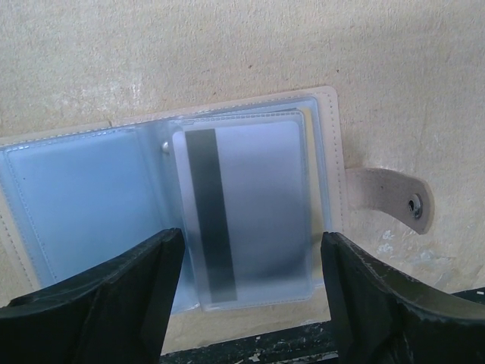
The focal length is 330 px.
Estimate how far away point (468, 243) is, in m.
0.185
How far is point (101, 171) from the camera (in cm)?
14.3
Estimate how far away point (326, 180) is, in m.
0.158
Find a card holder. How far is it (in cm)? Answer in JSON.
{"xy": [220, 172], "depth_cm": 14.3}
